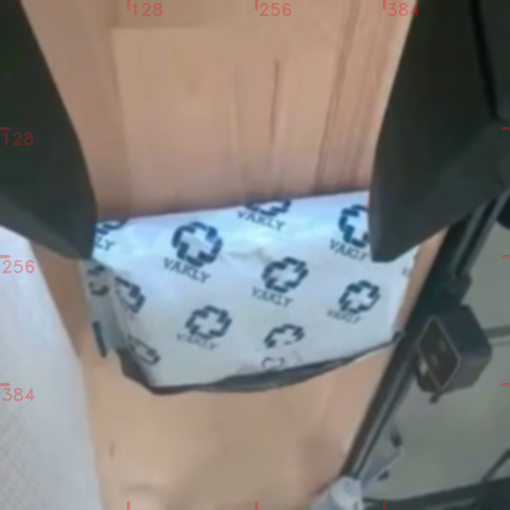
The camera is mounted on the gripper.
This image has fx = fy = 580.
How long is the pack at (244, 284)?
18.7 cm
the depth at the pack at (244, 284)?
29.5 cm
